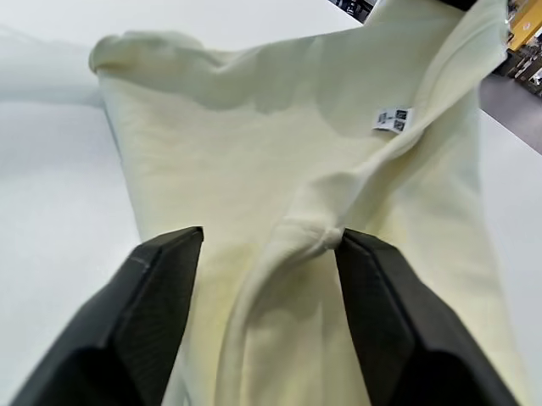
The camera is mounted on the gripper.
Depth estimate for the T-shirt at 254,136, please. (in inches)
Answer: around 7 in
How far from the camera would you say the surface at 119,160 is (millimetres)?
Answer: around 142 mm
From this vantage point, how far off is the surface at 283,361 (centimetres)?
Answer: around 8 cm
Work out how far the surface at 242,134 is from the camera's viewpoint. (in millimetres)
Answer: around 172 mm
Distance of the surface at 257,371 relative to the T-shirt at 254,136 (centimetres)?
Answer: around 13 cm
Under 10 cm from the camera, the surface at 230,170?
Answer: no
